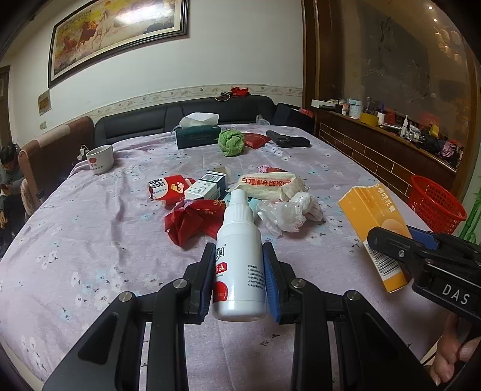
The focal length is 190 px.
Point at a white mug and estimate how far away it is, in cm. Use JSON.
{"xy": [101, 159], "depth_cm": 39.0}
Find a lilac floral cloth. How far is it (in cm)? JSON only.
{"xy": [90, 241], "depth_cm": 20.5}
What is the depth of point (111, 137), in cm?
135.1
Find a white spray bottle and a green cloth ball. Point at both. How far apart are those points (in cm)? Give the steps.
White spray bottle: pixel (239, 265), depth ≈ 9.3 cm
Green cloth ball: pixel (231, 143), depth ≈ 45.7 cm
Gap across the image ≈ 18.1 cm
Depth gap = 45.7 − 9.3 = 36.4 cm
Distance = √(gap across the image² + depth gap²) = √(18.1² + 36.4²) = 40.7 cm
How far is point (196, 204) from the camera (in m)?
0.216
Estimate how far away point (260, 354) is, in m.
0.112
